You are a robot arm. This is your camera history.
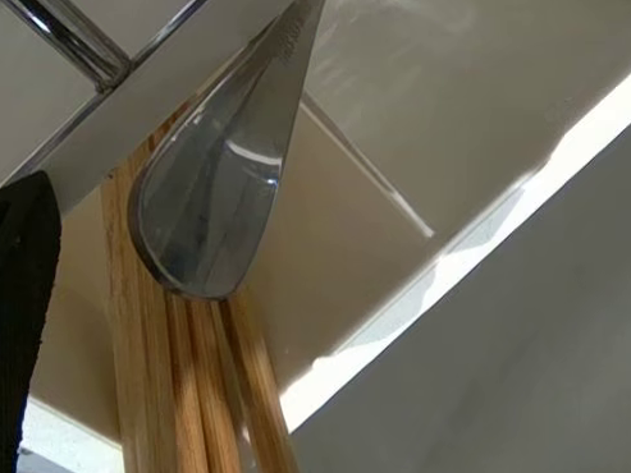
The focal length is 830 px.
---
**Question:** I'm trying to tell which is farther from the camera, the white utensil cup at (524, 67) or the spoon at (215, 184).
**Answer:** The white utensil cup

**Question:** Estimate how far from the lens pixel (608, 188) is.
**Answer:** Approximately 20.8 centimeters

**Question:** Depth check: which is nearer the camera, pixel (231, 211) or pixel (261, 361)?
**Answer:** Pixel (231, 211)

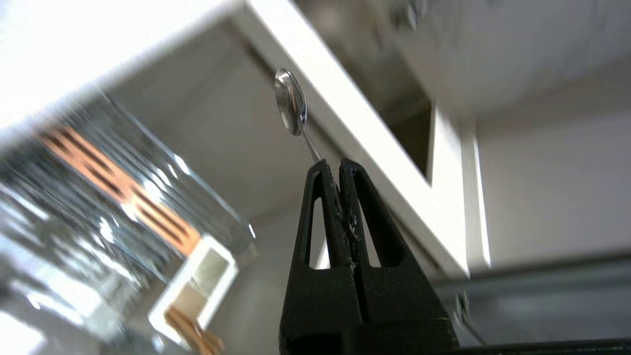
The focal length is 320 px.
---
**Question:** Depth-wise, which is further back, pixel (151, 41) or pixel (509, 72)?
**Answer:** Pixel (509, 72)

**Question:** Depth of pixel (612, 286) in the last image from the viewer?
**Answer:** Approximately 55.0 centimeters

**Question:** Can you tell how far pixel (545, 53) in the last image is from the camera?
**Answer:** Approximately 85.7 centimeters

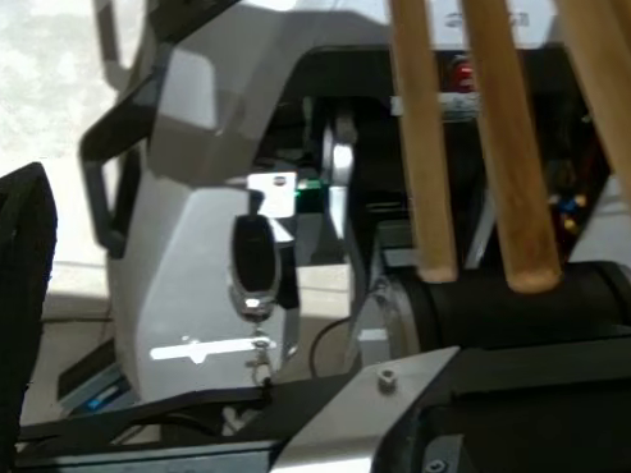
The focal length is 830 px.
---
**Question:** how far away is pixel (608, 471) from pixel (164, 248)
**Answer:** Approximately 43.9 centimeters

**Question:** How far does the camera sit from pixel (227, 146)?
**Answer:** Approximately 64.3 centimeters

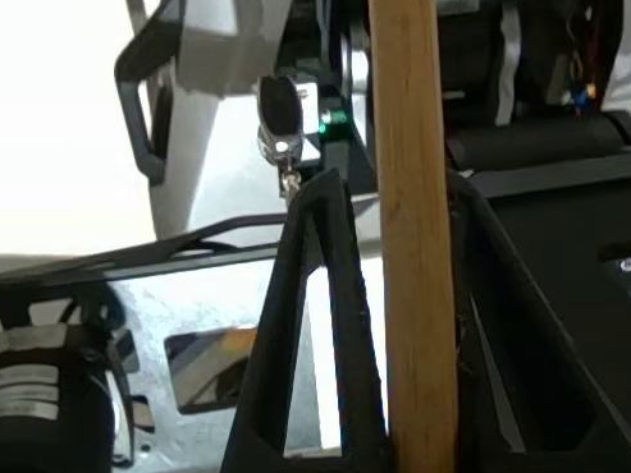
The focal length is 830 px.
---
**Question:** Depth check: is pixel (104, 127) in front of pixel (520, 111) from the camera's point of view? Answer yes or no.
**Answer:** No

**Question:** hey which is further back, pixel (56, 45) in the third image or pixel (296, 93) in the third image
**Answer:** Pixel (56, 45) in the third image

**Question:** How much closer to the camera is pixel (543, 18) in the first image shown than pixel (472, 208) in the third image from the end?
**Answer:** 56.0 centimeters

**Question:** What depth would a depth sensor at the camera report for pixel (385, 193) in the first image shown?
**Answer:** Approximately 18.0 centimeters

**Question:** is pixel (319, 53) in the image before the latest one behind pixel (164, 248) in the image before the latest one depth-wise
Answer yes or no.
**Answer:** No

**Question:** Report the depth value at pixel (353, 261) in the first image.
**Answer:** Approximately 17.2 centimeters

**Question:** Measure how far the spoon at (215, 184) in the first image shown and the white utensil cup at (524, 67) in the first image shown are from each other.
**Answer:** Approximately 9.4 centimeters

